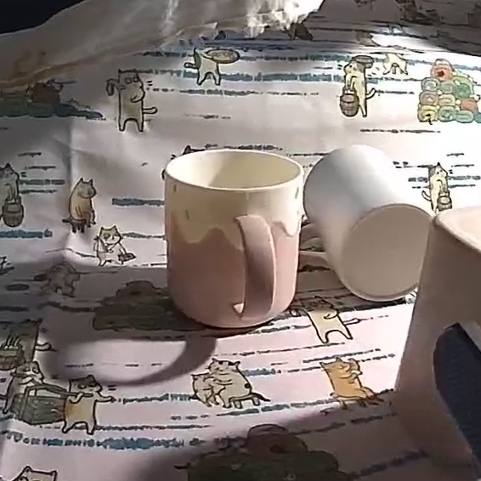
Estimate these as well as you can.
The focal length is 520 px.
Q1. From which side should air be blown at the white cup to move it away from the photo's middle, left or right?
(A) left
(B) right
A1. (A) left

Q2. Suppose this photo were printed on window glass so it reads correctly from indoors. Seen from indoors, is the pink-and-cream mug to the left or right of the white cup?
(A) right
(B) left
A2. (B) left

